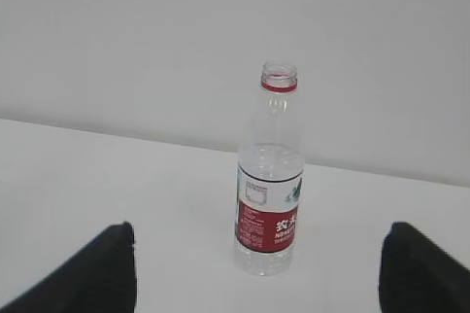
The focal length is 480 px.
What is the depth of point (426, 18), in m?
0.568
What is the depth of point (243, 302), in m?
0.461
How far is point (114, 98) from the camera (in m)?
0.702
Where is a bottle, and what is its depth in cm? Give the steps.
Location: (270, 156)
Edge pixels: (238, 167), (302, 170)
Apparent size = √((302 - 238)² + (170 - 167)²) = 64 px
True size ≈ 5.8 cm
Depth = focal length · true size / apparent size = 480 · 5.8 / 64 = 43.5 cm
